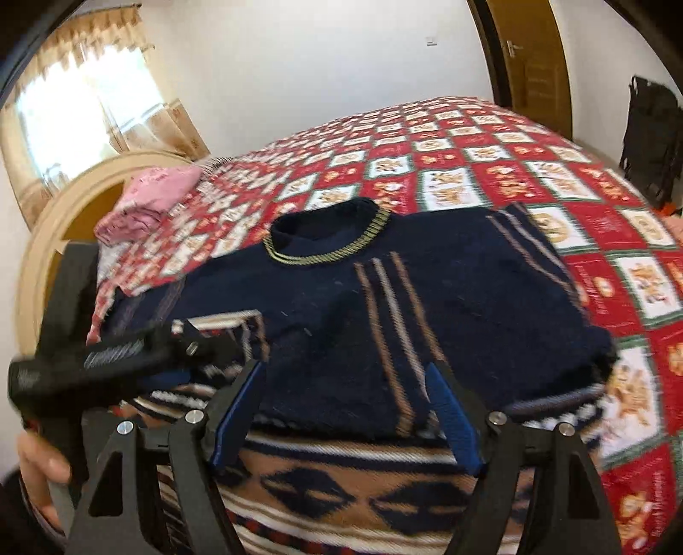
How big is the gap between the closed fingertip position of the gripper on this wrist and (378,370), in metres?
0.055

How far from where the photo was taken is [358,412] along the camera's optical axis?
0.536ft

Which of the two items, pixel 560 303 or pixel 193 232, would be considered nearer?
pixel 560 303

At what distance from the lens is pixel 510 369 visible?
0.449ft

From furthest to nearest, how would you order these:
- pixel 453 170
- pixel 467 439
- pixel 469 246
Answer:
pixel 453 170 > pixel 469 246 > pixel 467 439

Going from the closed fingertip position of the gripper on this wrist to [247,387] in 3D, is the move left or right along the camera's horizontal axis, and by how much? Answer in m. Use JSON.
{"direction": "left", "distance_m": 0.041}

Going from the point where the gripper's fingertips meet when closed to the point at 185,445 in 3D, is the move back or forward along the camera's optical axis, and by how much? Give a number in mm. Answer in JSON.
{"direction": "back", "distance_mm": 66}

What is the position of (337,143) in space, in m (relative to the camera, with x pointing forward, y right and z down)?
(0.742, -0.026, -0.479)

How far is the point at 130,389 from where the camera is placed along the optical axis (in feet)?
0.491

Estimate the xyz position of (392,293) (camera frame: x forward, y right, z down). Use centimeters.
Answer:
(21.2, 3.8, 0.0)

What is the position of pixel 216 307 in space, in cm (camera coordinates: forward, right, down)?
(28.8, -15.4, 1.7)

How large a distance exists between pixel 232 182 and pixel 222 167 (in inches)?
23.33

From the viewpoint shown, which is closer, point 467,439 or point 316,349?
point 467,439

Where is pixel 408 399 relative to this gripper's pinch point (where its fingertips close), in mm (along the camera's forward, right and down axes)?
(29, 40, 32)

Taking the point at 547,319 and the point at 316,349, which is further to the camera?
the point at 316,349

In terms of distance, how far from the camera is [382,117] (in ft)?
2.960

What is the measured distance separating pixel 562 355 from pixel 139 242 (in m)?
1.336

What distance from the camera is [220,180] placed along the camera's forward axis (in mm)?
1005

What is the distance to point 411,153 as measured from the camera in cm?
48.1

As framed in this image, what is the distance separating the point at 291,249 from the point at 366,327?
14.9cm

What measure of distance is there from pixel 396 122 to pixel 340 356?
0.846 meters

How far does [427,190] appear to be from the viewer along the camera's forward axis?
35.5 centimetres

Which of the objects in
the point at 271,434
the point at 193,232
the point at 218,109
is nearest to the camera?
the point at 271,434

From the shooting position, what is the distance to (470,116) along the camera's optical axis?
59.6 centimetres

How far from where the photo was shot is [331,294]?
0.760ft

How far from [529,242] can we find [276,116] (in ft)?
7.314

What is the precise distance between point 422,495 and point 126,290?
808 millimetres
